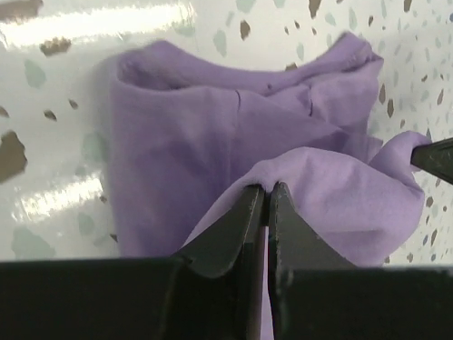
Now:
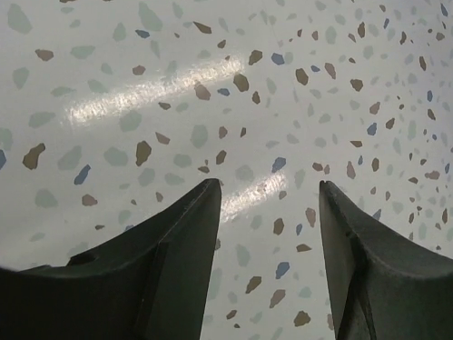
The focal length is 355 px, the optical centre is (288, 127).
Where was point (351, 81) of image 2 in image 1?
hidden
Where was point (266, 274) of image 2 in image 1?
out of view
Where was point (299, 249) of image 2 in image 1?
out of view
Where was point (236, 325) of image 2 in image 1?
out of view
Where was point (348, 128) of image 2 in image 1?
hidden
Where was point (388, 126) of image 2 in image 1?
hidden
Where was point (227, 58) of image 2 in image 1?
hidden
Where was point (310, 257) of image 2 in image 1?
out of view
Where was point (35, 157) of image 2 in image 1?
out of view
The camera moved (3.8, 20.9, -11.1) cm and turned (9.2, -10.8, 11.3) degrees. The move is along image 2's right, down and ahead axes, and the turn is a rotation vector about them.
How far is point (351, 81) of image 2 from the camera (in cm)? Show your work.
Same point in image 1: hidden, so can't triangulate
Depth by eye ≈ 41.4 cm
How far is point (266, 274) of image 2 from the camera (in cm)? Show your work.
Same point in image 1: out of view, so can't triangulate
Depth by eye ≈ 33.7 cm
